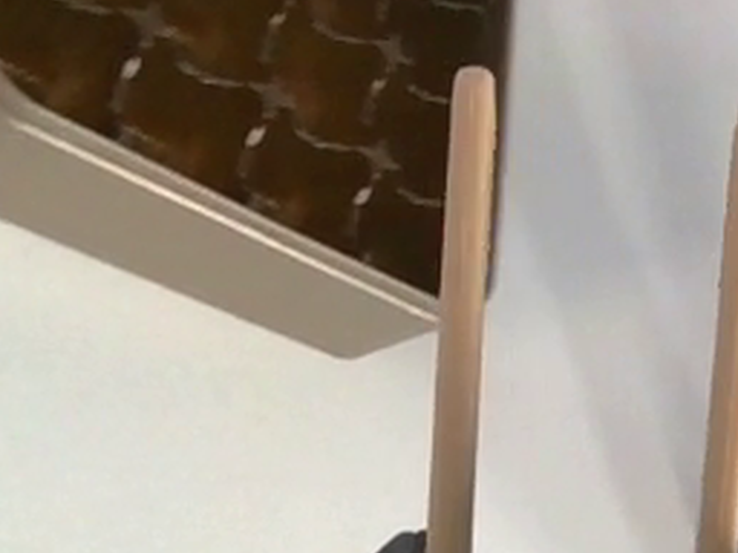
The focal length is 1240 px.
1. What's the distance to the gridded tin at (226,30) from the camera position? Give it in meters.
0.407 m
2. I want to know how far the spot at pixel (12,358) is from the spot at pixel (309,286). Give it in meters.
0.088 m
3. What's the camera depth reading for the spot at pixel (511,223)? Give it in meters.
0.535 m
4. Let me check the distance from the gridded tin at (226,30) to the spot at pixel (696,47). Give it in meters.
0.362 m
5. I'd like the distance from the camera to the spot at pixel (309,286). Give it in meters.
0.398 m
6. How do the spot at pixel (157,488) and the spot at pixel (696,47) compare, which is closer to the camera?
the spot at pixel (157,488)
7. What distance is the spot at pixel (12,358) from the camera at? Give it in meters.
0.373 m
